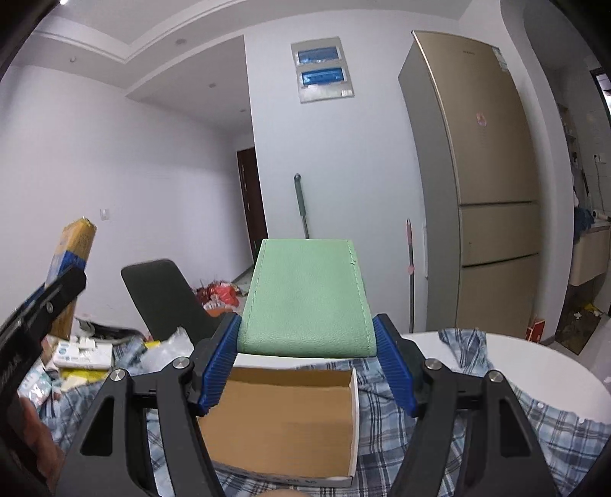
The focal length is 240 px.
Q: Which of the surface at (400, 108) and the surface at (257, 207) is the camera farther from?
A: the surface at (257, 207)
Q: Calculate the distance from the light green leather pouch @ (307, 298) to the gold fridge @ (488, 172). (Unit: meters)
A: 0.99m
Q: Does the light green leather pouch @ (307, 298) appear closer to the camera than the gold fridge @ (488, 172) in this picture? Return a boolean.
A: true
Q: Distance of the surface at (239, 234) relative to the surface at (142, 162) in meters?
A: 2.25m
